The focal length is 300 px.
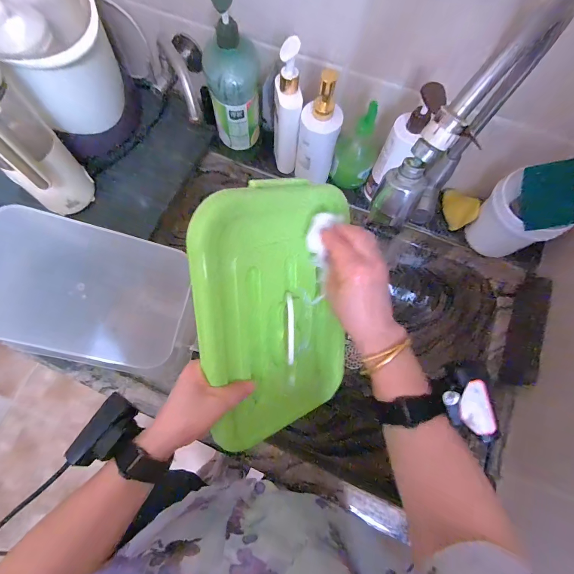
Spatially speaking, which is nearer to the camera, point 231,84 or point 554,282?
point 231,84

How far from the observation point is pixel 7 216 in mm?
379

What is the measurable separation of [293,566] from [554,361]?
53.9 centimetres

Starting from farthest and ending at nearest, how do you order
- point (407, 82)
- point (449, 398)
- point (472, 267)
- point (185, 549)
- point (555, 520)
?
point (472, 267), point (407, 82), point (555, 520), point (449, 398), point (185, 549)

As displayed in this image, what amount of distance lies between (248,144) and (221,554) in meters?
0.658

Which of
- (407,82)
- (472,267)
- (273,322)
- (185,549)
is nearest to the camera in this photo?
(185,549)

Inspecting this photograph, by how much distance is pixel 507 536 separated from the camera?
0.235 meters

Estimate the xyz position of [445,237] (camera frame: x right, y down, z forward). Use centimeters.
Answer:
(33.0, -10.1, 65.3)

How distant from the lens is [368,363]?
0.308m

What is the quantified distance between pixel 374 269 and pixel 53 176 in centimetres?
57.3

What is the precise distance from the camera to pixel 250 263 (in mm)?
298

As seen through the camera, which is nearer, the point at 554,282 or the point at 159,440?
the point at 159,440

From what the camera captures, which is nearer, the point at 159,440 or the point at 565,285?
the point at 159,440

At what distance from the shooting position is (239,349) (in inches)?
12.54

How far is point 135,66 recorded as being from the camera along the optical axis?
0.656 metres

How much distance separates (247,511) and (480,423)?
0.781 ft

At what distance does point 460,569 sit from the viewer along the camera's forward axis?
8.52 inches

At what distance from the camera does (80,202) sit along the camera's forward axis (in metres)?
0.584

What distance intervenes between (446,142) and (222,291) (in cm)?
25.5

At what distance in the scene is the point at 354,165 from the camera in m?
0.623

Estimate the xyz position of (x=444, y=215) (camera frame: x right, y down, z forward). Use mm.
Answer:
(330, -148, 659)

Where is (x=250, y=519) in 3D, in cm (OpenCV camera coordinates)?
(-3.5, 22.3, 26.7)

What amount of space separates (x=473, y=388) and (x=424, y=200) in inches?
16.39
